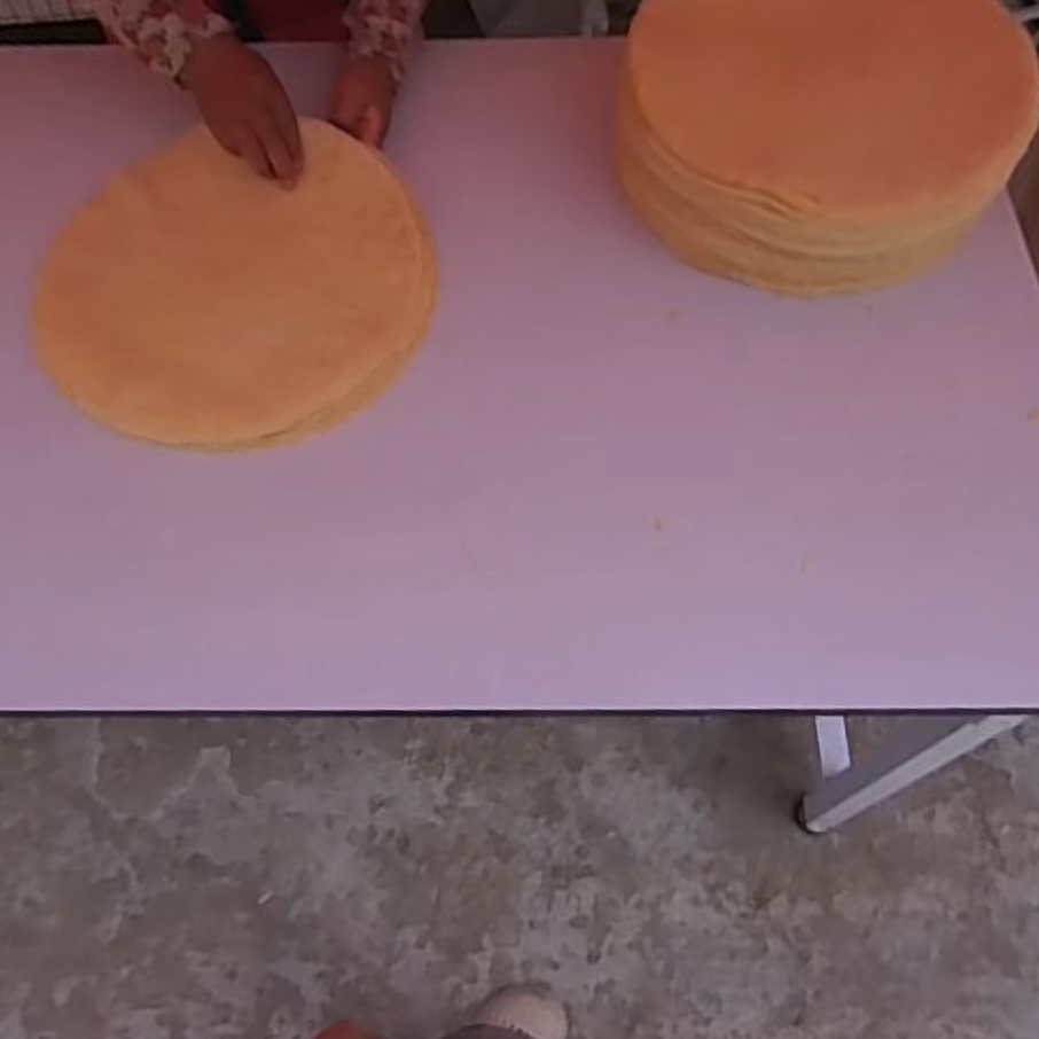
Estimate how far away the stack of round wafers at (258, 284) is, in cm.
85.5
